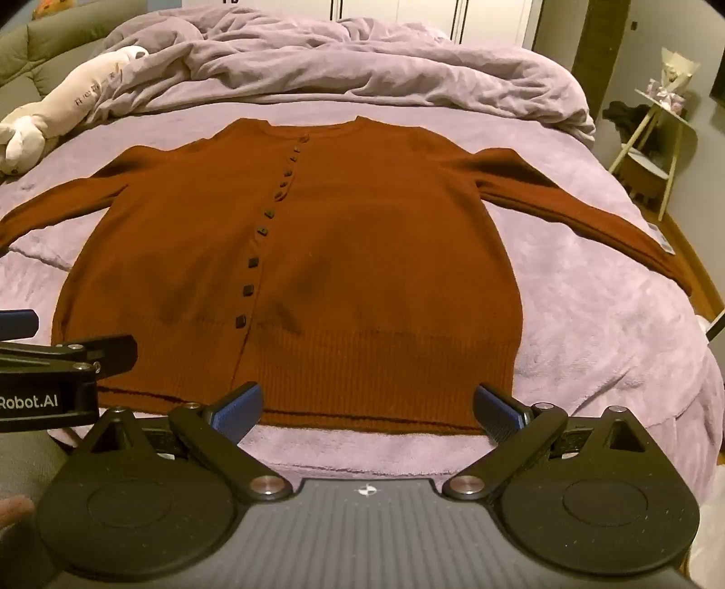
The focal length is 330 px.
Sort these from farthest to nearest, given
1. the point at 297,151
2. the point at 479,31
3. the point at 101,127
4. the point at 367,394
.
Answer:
the point at 479,31 > the point at 101,127 > the point at 297,151 > the point at 367,394

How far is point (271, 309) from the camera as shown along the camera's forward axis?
0.876ft

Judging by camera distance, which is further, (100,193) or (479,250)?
(100,193)

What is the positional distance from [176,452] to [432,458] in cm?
18.9

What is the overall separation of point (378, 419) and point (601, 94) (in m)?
3.649

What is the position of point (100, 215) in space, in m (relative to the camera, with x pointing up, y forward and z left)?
(0.126, 0.360, 0.379)

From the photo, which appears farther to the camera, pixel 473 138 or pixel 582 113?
pixel 582 113

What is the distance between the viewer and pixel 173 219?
0.327 metres

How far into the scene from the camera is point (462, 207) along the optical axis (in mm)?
370

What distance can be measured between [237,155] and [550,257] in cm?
44.5

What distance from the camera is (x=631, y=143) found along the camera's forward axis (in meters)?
1.426

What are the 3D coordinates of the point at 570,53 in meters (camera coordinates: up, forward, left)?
(2.903, 2.531, -2.363)

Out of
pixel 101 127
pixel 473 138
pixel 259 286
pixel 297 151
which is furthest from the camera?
pixel 101 127

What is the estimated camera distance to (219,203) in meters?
0.353

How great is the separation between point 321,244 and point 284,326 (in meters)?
0.090

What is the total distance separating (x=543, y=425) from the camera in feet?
0.240

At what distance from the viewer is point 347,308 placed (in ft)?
0.901

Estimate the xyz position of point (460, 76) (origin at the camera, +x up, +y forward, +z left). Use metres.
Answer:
(0.545, 0.653, -0.226)

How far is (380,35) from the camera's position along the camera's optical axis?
882mm

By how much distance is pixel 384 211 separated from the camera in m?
0.346

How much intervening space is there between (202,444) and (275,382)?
0.177m

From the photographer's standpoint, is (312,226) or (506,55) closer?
(312,226)

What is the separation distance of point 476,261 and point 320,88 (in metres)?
0.617
